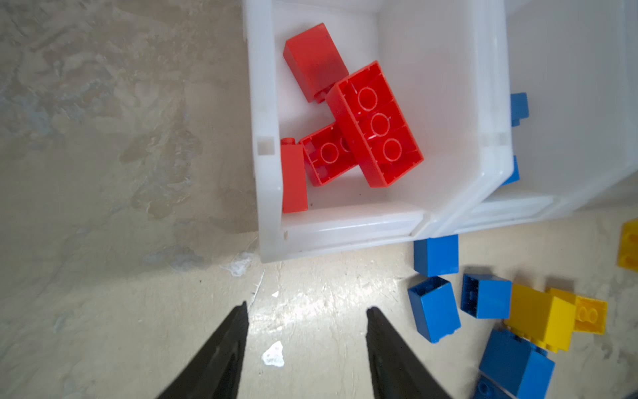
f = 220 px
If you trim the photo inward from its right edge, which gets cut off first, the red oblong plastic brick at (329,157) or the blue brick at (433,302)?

The blue brick

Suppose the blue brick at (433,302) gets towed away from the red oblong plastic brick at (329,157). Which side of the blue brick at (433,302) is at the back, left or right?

Left

